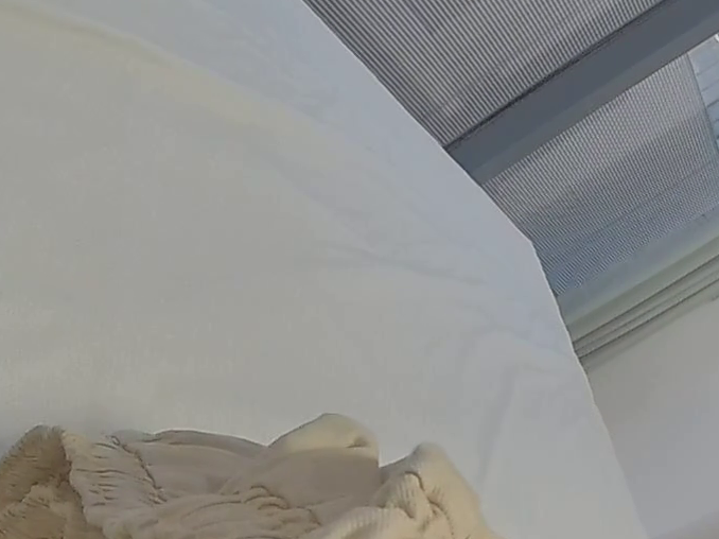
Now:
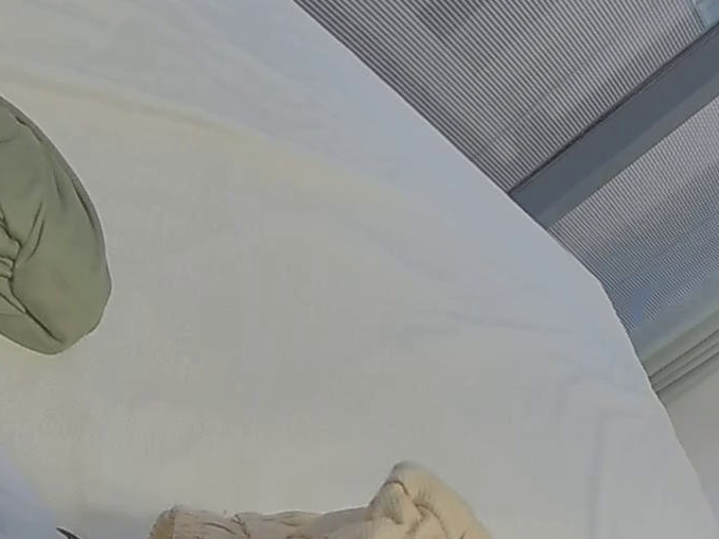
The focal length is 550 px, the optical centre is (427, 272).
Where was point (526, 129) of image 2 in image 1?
[474, 87]
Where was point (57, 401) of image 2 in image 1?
out of view
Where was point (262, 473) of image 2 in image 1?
[123, 379]
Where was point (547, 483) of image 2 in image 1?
[442, 427]
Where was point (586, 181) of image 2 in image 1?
[526, 140]
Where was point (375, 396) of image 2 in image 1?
[260, 320]
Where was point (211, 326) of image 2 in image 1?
[91, 233]
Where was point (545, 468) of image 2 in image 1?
[441, 412]
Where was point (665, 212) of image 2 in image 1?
[606, 181]
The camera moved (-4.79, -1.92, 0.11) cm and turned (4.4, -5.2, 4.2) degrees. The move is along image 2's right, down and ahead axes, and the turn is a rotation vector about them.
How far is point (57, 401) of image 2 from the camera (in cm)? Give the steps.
Same point in image 1: out of view, so can't triangulate
Estimated depth: about 22.5 cm
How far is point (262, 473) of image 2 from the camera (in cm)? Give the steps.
Same point in image 1: (123, 379)
Lens distortion: too large to triangulate
Estimated depth: about 29.6 cm
